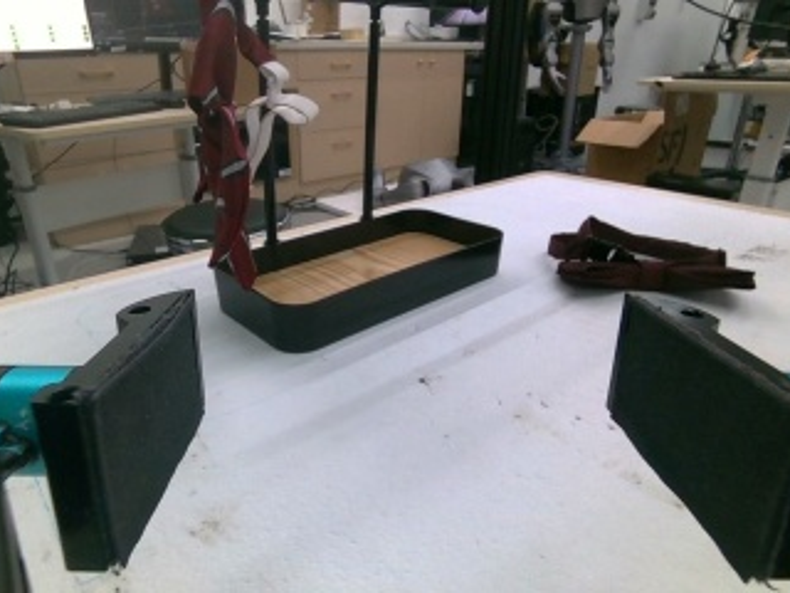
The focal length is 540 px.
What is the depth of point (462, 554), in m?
0.177
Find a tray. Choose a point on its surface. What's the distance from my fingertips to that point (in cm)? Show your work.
Where the fingertips would meet: at (402, 326), depth ~ 11.2 cm
Tray: at (361, 260), depth ~ 39.7 cm
Ahead = object depth - fingertip depth = 39.7 - 11.2 = 28.5 cm
Right of the fingertips ~ -0.3 cm
Down from the fingertips ~ -3.2 cm
Straight-line distance = sqrt(ahead**2 + right**2 + down**2) = sqrt(28.5**2 + (-0.3)**2 + (-3.2)**2) = 28.7 cm
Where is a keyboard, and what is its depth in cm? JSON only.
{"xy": [45, 117], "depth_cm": 128.7}
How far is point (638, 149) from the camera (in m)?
2.149
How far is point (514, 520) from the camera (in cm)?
19.0
